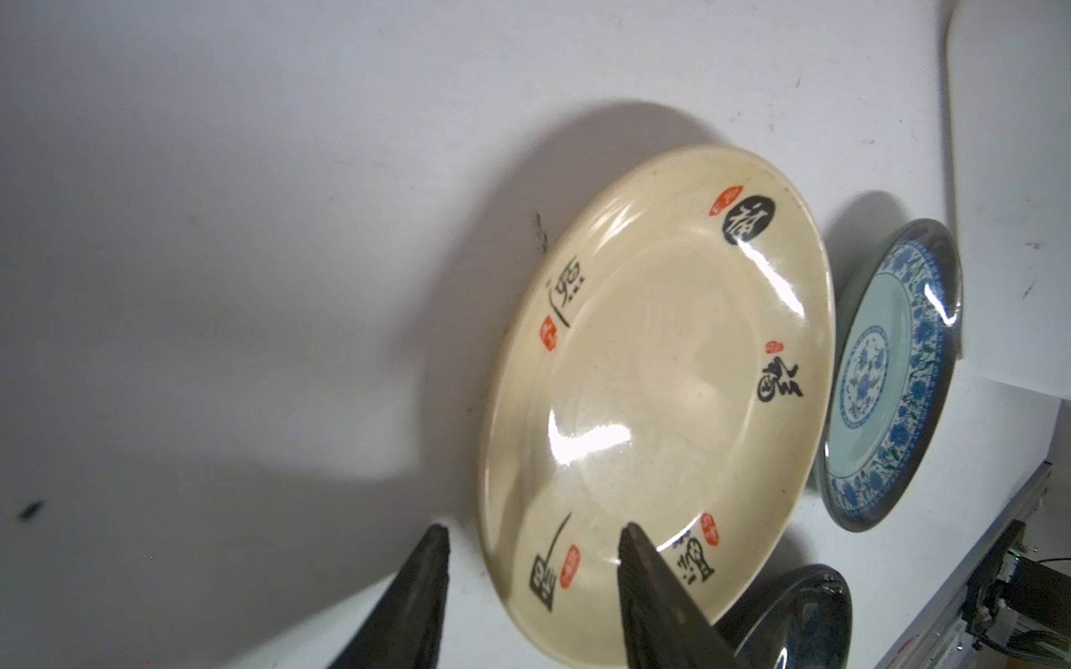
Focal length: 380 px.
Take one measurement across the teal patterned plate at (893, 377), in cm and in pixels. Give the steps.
Physical size ~ 15.5 cm
Opposite edges: (860, 532), (926, 219)
Size in pixels = sqrt((926 - 860)**2 + (532 - 219)**2) = 320 px
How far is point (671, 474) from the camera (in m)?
0.14
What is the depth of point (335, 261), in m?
0.08
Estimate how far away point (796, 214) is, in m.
0.12
